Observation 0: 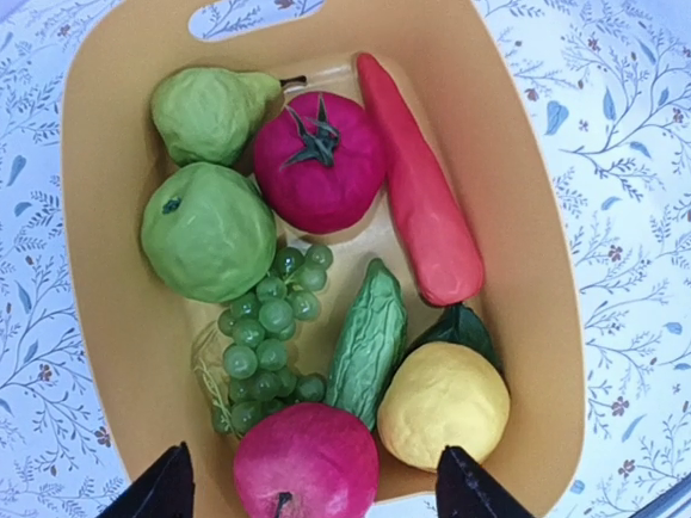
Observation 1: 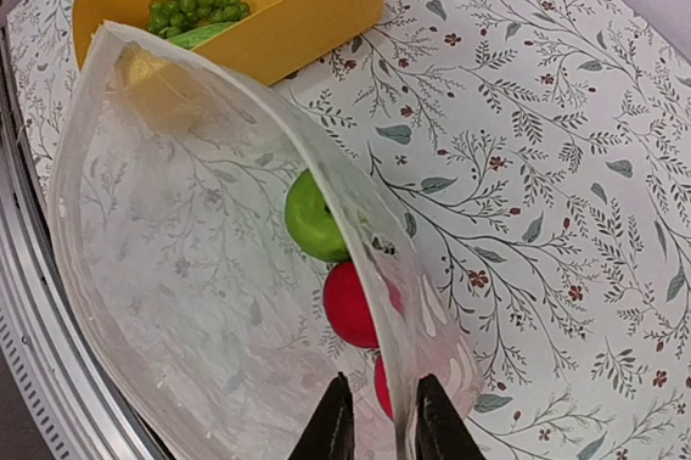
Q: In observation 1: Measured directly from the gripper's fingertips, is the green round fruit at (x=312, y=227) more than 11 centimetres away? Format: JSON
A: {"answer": true}
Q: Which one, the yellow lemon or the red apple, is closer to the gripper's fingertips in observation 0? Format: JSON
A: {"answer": "red apple"}
